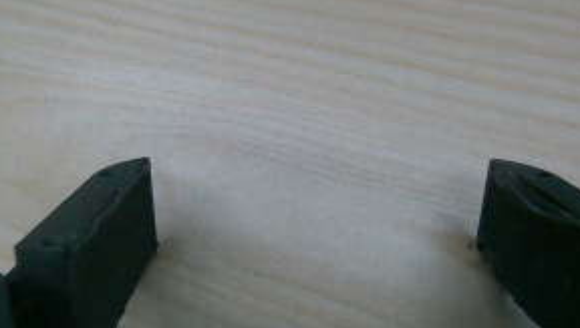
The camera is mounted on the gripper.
Input: pixel (552, 15) further than 60 millimetres from cam
(A) Yes (B) No
Output: A
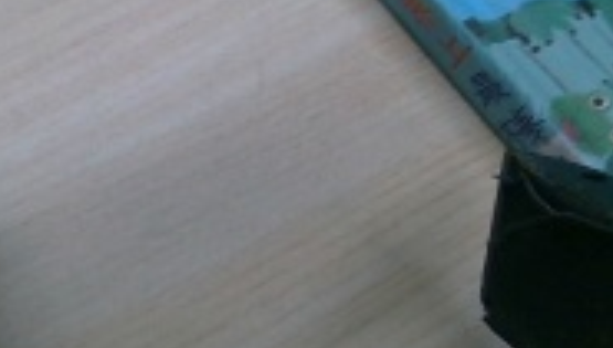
Input: pixel (455, 250) further than 200 millimetres from cam
(A) No (B) Yes
Output: A
